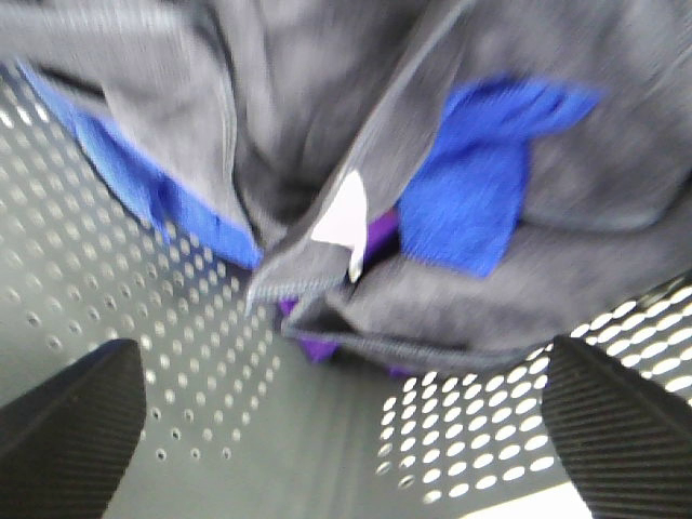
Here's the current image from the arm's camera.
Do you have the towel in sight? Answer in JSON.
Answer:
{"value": true}
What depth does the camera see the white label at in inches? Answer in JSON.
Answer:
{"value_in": 6.6}
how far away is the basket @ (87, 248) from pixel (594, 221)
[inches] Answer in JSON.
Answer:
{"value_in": 7.4}
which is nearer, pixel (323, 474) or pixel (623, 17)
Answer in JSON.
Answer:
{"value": "pixel (623, 17)"}
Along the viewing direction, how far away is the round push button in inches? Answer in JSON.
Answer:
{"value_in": null}
